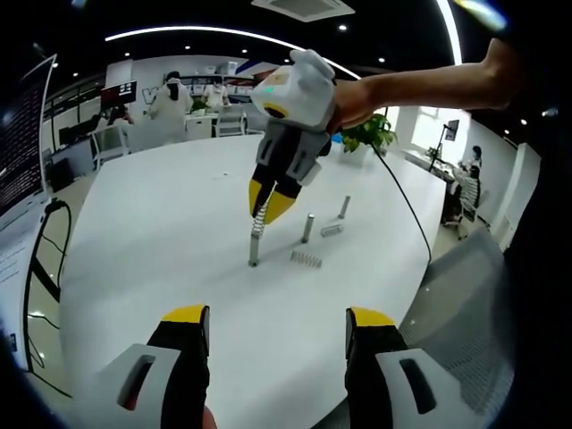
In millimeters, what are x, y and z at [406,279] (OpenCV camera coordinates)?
(243, 109, 297)

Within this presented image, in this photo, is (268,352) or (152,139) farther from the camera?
(152,139)

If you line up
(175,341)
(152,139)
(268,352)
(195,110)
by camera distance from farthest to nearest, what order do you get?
(195,110) → (152,139) → (268,352) → (175,341)

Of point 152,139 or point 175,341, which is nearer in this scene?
point 175,341

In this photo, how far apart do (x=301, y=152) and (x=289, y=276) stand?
0.596ft

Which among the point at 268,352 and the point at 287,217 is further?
the point at 287,217

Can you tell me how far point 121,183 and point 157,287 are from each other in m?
0.487

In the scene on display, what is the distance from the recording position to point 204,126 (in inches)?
97.52

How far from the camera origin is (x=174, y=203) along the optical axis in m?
0.405

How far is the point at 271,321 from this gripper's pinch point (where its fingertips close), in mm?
123

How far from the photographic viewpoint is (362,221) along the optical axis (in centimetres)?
44.6

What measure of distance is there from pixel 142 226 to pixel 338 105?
1.347ft

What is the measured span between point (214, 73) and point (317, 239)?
599.2 cm

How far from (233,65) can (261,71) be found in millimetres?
914

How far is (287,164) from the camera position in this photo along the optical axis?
240mm

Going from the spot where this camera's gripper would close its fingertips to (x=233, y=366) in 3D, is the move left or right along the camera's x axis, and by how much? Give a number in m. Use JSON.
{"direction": "left", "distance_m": 0.056}

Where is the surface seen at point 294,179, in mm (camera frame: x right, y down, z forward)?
(15, -49, 209)

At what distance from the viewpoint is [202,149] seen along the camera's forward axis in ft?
2.617

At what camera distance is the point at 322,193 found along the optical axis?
0.541m

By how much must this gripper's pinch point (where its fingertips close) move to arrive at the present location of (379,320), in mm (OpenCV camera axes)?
(50, -6, -33)

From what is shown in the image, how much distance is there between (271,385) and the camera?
14.8cm

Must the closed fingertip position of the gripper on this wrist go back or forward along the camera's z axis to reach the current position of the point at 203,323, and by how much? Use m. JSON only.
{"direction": "back", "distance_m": 0.035}

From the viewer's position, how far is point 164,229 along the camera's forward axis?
326 millimetres

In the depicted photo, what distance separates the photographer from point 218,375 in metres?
0.148

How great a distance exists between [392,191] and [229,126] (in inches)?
110.59

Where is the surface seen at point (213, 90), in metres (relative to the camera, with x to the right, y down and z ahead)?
(-1.602, -3.124, 3.458)

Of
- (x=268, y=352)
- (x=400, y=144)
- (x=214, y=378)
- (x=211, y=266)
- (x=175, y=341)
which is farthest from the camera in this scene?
(x=400, y=144)
